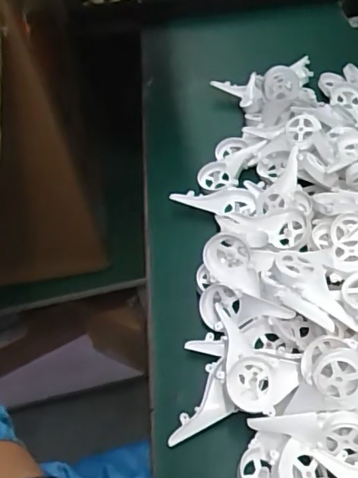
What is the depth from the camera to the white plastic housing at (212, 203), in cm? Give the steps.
Edges: (171, 200), (255, 201)
True size across the line of sight ≈ 9.6 cm
Apparent size = √((255 − 171)² + (201 − 200)²) = 84 px
Focal length ≈ 520 px
Depth = focal length × true size ÷ apparent size = 520 × 9.6 ÷ 84 = 59.4 cm
